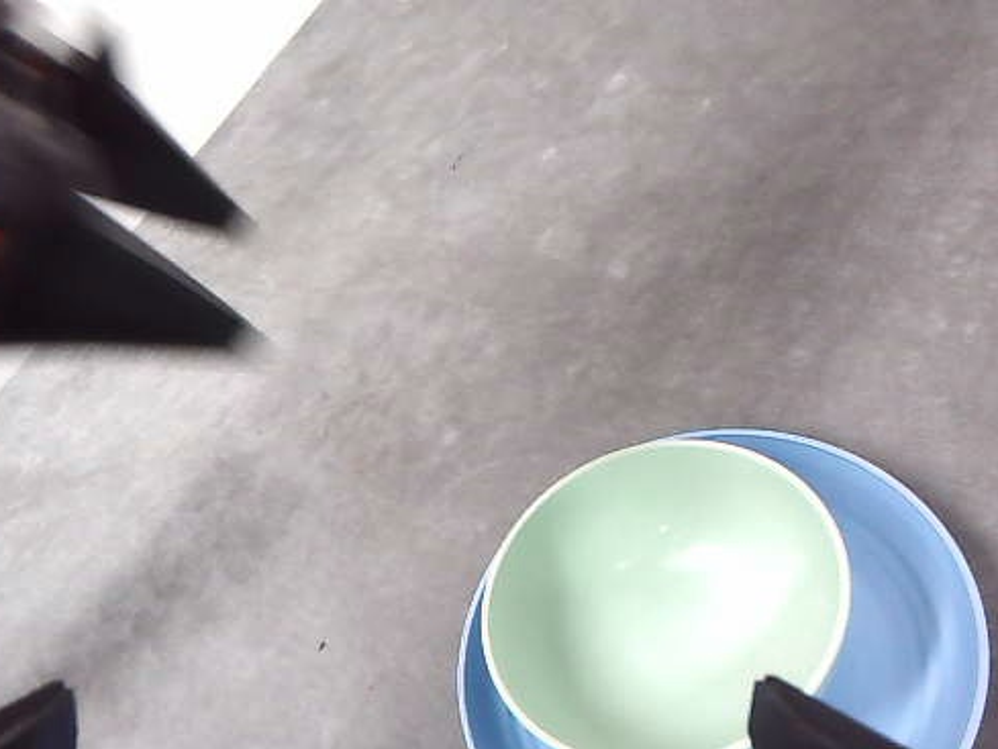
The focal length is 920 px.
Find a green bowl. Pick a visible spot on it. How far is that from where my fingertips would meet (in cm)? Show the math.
Where the fingertips would meet: pixel (419, 707), depth ≈ 12.3 cm
Green bowl: pixel (674, 572), depth ≈ 39.7 cm
Forward = object depth - fingertip depth = 39.7 - 12.3 = 27.4 cm
Right of the fingertips ≈ 11.2 cm
Down from the fingertips ≈ 0.7 cm
Straight-line distance = √(forward² + right² + down²) = √(27.4² + 11.2² + 0.7²) = 29.6 cm
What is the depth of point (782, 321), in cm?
45.0
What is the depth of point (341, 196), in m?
0.708
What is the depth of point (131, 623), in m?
0.555
